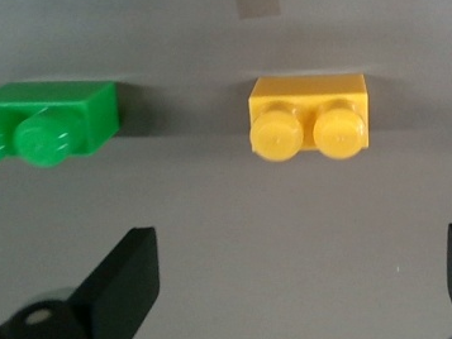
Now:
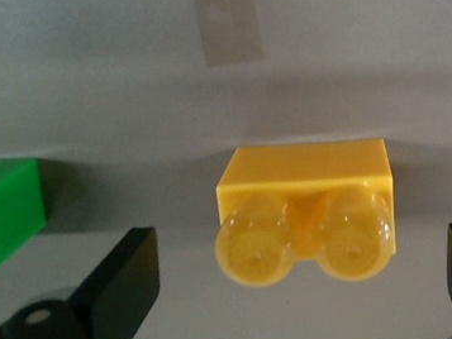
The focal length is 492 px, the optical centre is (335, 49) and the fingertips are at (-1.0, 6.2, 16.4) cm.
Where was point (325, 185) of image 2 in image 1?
[321, 99]
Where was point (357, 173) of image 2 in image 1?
[343, 93]
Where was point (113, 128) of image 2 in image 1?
[171, 61]
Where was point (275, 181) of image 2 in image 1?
[287, 96]
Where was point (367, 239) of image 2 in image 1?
[349, 131]
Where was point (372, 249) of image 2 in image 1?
[352, 139]
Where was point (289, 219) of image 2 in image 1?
[297, 119]
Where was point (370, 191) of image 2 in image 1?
[351, 103]
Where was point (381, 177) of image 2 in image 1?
[360, 95]
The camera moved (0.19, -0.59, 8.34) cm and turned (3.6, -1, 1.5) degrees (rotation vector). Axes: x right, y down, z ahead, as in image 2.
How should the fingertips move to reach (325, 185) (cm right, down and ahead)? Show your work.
In image 1: (321, 99)
Lens distortion: small
Without the rotation = (321, 99) rotated by (-3.6, 1, -1.5) degrees = (331, 131)
Disparity in y = 131 - 185 = -54 px
Pixels from centre = 131 - 49 = 82 px
Depth = (focal length · move down - pixels from centre · move ahead) / disparity = (492 · (-0.59) - 82 · 8.34) / (-54) = (-290.28 - 683.88) / (-54) = -974.16 / (-54) = 18.0 cm
Right of the camera = (x - centre x) · depth / focal length = (325 - 335) · 18.0 / 492 = -0.4 cm
Down from the camera = (y - centre y) · depth / focal length = (185 - 49) · 18.0 / 492 = 5.0 cm
From the fingertips = (right, down, depth) - fingertips = (-0.4, 5.0, 18.0) - (-1.0, 6.2, 16.4) = (0.6, -1.2, 1.6) cm
Would the fingertips close on that exact spot? no
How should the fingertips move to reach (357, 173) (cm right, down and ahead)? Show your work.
In image 1: (343, 93)
Lens distortion: small
Without the rotation = (343, 93) rotated by (-3.6, 1, -1.5) degrees = (353, 124)
Disparity in y = 124 - 173 = -49 px
Pixels from centre = 124 - 49 = 75 px
Depth = (focal length · move down - pixels from centre · move ahead) / disparity = (492 · (-0.59) - 75 · 8.34) / (-49) = (-290.28 - 625.5) / (-49) = -915.78 / (-49) = 18.7 cm
Right of the camera = (x - centre x) · depth / focal length = (357 - 335) · 18.7 / 492 = 0.8 cm
Down from the camera = (y - centre y) · depth / focal length = (173 - 49) · 18.7 / 492 = 4.7 cm
From the fingertips = (right, down, depth) - fingertips = (0.8, 4.7, 18.7) - (-1.0, 6.2, 16.4) = (1.8, -1.5, 2.3) cm
Would the fingertips close on that exact spot? no
